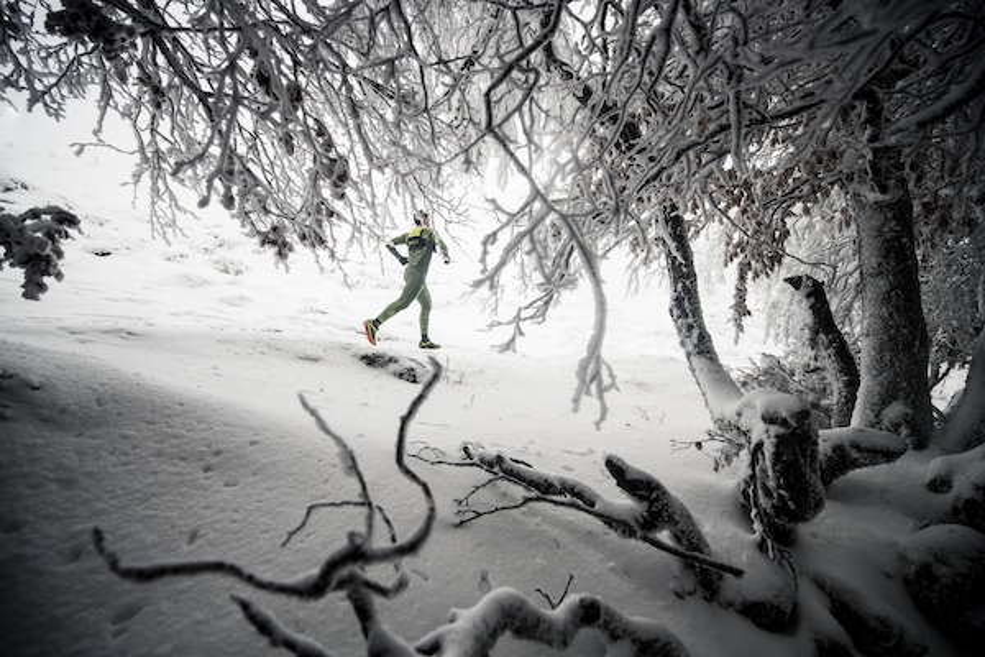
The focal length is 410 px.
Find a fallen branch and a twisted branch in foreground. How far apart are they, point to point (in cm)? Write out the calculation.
Fallen branch: at (603, 509), depth ≈ 161.3 cm
Twisted branch in foreground: at (335, 559), depth ≈ 93.1 cm
Offset across the image ≈ 81.0 cm
Depth offset = 161.3 - 93.1 = 68.2 cm
Total distance = sqrt(offset across the image^2 + depth offset^2) = sqrt(81.0^2 + 68.2^2) = 105.9 cm
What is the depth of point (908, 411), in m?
2.04
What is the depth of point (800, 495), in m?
1.62
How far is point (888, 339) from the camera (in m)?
2.11
